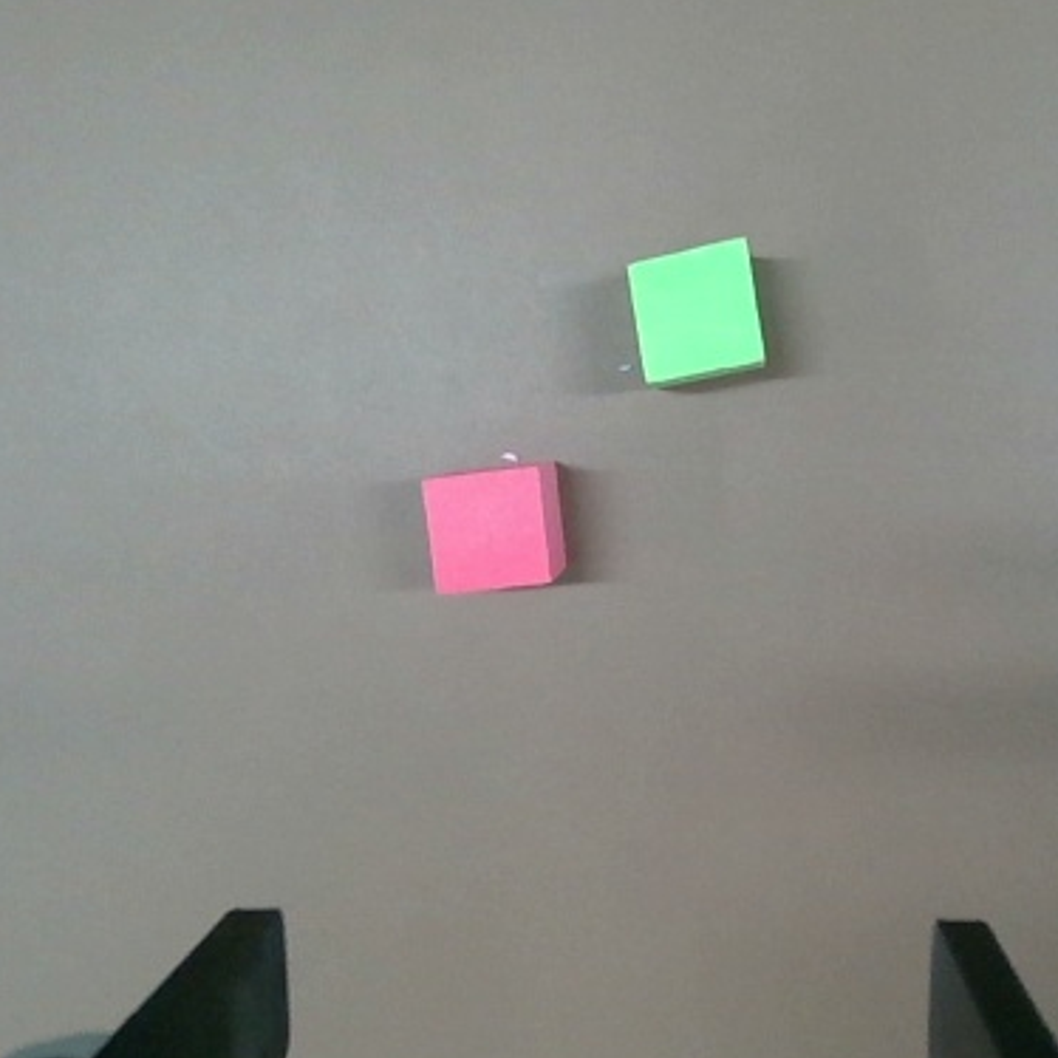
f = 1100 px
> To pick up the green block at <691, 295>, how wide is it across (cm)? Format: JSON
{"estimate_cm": 5.8}
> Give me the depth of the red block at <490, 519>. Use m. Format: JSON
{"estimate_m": 0.555}
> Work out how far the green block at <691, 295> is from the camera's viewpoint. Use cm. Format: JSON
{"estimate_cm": 53.4}
